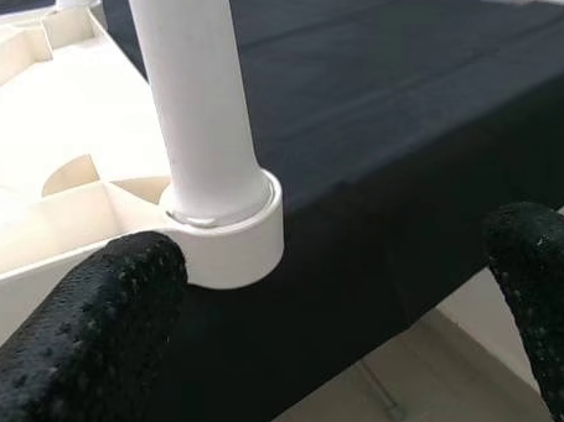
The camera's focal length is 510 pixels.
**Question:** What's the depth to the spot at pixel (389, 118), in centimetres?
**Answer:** I'd say 35 cm.

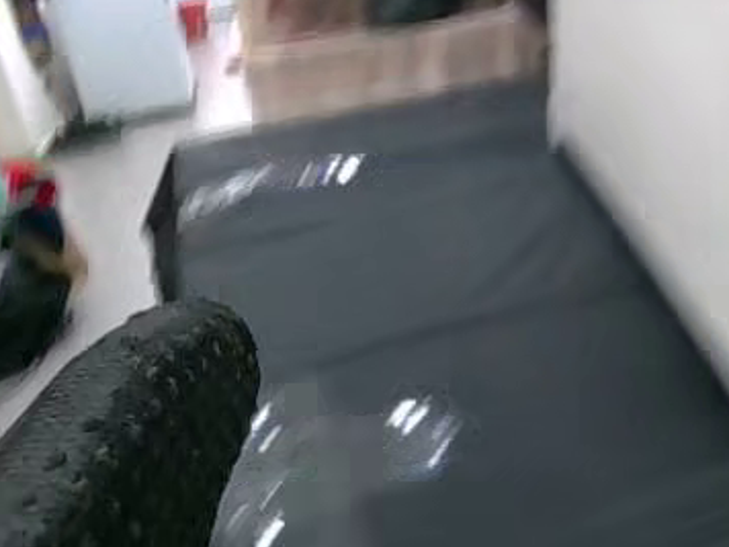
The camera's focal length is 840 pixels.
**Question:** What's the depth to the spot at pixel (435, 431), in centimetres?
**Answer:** I'd say 39 cm.

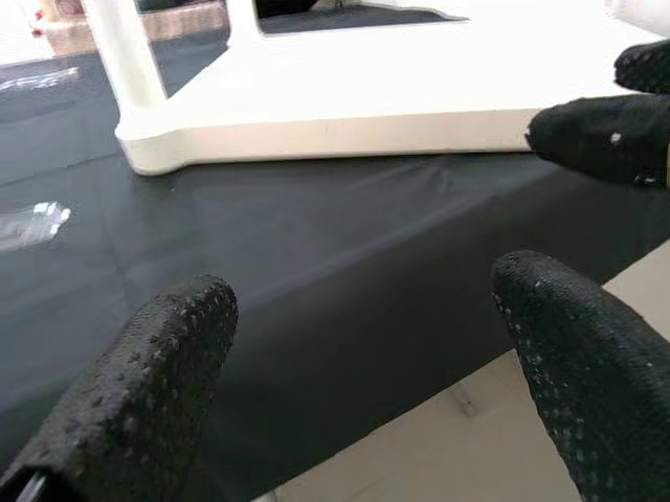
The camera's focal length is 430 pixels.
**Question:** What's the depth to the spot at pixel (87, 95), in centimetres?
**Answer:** I'd say 56 cm.

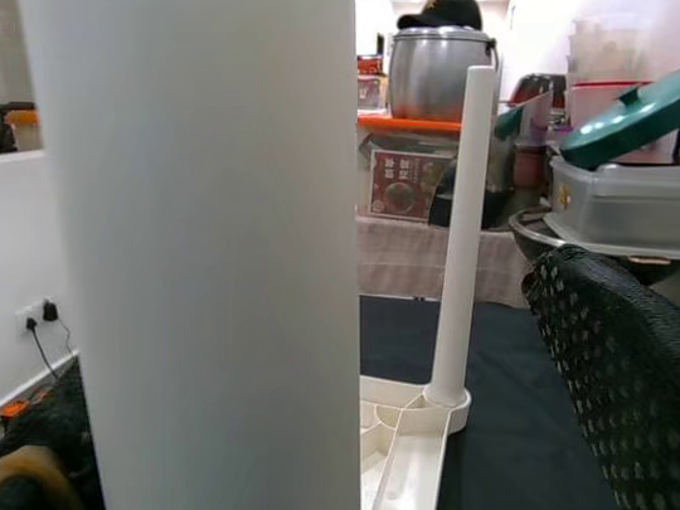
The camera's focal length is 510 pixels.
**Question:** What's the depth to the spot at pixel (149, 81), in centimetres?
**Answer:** I'd say 8 cm.

